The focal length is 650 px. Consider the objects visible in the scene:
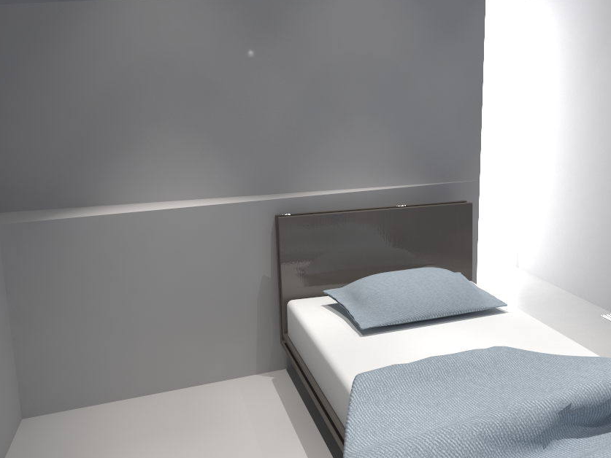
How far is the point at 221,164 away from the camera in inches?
126

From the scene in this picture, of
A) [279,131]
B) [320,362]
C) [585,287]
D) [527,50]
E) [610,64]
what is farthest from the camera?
[527,50]

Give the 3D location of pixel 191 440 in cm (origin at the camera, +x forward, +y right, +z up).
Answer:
(273, -48, -89)

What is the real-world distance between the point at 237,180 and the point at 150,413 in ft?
3.85

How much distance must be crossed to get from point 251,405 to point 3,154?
5.28ft

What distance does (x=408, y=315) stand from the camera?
2.74 metres

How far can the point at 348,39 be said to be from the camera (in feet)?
10.6

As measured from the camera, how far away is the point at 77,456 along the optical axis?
2.63m

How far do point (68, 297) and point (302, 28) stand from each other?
168 centimetres

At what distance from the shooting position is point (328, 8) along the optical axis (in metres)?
3.17

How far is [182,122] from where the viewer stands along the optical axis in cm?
311

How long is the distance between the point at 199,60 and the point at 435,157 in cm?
134

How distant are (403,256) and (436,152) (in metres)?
0.61

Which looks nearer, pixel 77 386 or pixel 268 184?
pixel 77 386

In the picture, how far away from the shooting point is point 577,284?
434 cm

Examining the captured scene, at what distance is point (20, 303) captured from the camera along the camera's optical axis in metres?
2.83

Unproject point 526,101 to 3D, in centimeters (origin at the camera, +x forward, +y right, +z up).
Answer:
(472, 162, 93)

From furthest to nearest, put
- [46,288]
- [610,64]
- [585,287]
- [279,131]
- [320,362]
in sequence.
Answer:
1. [585,287]
2. [610,64]
3. [279,131]
4. [46,288]
5. [320,362]

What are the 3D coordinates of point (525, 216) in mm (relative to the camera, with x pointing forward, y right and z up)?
(4866, 1655, 97)

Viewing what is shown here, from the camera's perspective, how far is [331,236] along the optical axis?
3.19m

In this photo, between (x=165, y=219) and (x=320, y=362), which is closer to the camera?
(x=320, y=362)

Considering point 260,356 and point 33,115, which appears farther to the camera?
point 260,356

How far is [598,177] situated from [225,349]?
2.55 metres
